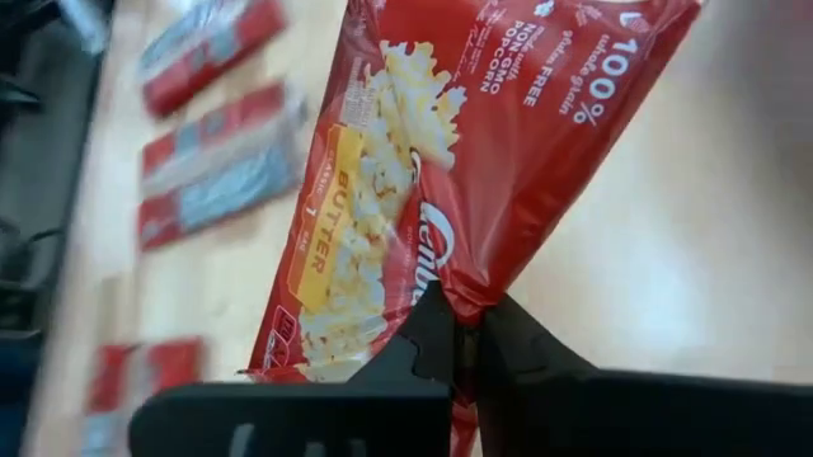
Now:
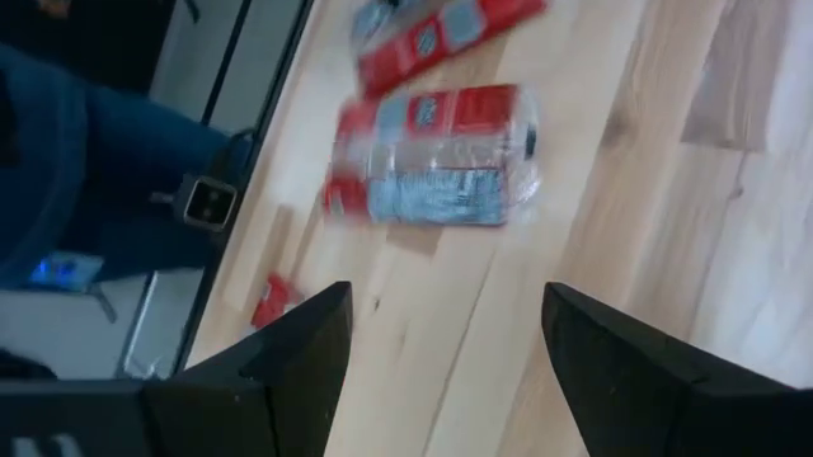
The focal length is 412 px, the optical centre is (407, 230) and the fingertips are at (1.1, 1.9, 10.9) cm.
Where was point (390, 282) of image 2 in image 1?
[229, 282]
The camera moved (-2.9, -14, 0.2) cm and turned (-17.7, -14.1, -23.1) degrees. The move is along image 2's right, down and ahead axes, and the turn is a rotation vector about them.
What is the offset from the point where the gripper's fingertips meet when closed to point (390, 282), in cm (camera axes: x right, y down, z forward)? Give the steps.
Same point in image 1: (229, 282)
Lens distortion: small
Corrected for the turn = (229, 282) rotated by (17.7, 14.1, 23.1) degrees = (354, 105)
Disparity in y = 105 - 282 = -177 px
Pixels from centre = 105 - 230 = -125 px
Depth = (focal length * move down - pixels from centre * move ahead) / disparity = (412 * (-14) - (-125) * 0.2) / (-177) = (-5768 - (-25)) / (-177) = -5743 / (-177) = 32.4 cm
Right of the camera = (x - centre x) * depth / focal length = (390 - 407) * 32.4 / 412 = -1.3 cm
Down from the camera = (y - centre y) * depth / focal length = (282 - 230) * 32.4 / 412 = 4.1 cm
Offset = (right, down, depth) - fingertips = (-1.3, 4.1, 32.4) - (1.1, 1.9, 10.9) = (-2.4, 2.2, 21.5) cm
Between the fingers? no
